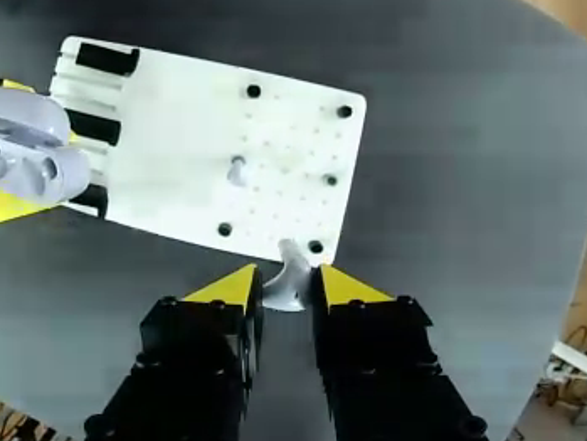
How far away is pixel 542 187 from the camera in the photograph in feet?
1.15

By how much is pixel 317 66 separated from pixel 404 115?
9.5cm

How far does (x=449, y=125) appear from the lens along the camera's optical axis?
0.32 meters

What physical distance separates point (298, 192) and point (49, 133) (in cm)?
22.7

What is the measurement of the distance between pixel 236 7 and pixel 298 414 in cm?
42.7

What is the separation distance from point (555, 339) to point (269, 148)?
0.48 meters

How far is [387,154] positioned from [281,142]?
0.10 metres

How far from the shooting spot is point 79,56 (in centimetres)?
24.3

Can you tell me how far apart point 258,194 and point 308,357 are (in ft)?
0.58

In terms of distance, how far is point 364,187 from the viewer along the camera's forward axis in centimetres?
32.1

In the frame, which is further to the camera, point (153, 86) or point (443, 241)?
point (443, 241)

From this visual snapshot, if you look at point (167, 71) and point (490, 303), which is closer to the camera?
point (167, 71)

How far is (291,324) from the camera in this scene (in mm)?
338

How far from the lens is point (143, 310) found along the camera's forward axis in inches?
12.62

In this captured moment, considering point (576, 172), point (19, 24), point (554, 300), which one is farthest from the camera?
point (554, 300)

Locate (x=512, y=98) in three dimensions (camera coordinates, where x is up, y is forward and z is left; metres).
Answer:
(0.123, 0.324, -0.244)

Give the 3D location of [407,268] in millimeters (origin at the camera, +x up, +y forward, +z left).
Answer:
(-51, 342, -112)

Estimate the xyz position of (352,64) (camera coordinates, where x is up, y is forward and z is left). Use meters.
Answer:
(0.141, 0.300, -0.054)

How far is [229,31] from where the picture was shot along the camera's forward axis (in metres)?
0.28

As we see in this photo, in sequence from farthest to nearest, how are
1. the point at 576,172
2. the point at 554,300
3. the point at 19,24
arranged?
the point at 554,300 > the point at 576,172 > the point at 19,24

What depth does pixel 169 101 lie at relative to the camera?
0.927 feet

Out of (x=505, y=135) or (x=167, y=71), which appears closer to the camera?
(x=167, y=71)

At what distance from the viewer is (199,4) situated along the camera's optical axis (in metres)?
0.28
